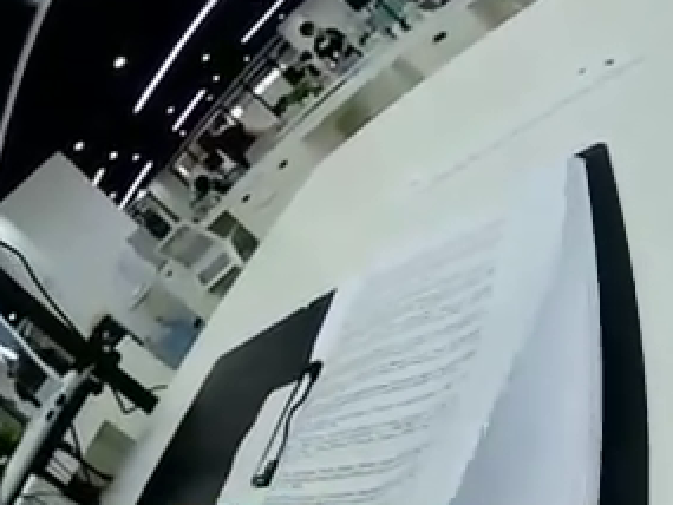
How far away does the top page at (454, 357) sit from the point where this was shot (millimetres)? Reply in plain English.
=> The top page at (454, 357) appears at a camera distance of 224 mm.
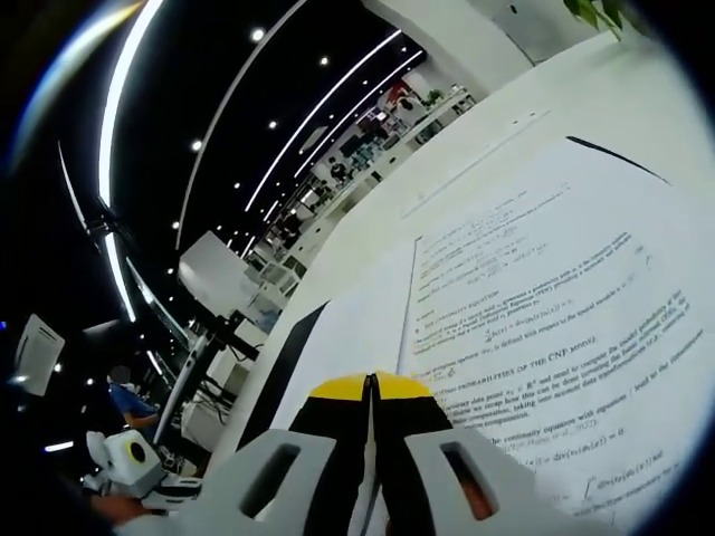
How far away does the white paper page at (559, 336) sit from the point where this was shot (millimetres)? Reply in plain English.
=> The white paper page at (559, 336) appears at a camera distance of 70 mm.
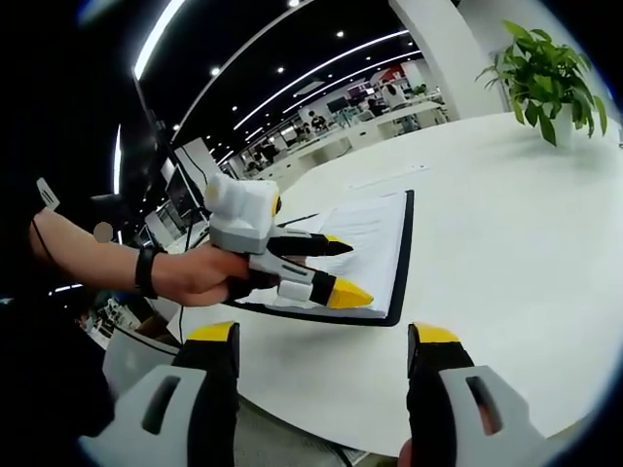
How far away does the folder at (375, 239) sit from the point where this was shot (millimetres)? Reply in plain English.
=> The folder at (375, 239) appears at a camera distance of 328 mm.
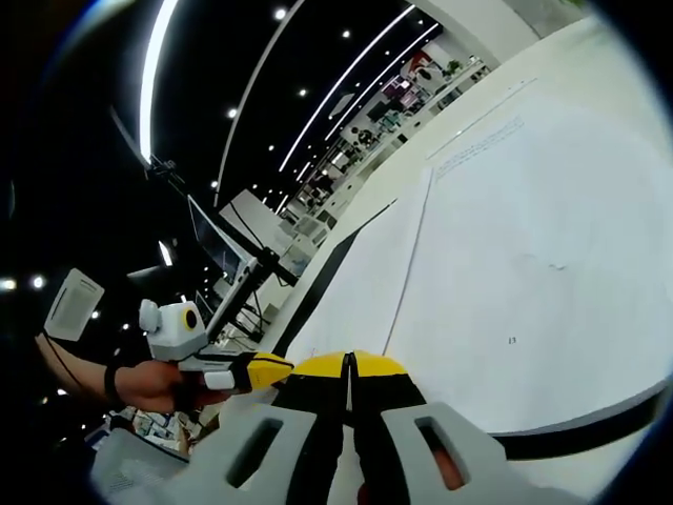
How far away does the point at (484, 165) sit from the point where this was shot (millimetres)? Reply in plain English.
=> The point at (484, 165) appears at a camera distance of 160 mm.
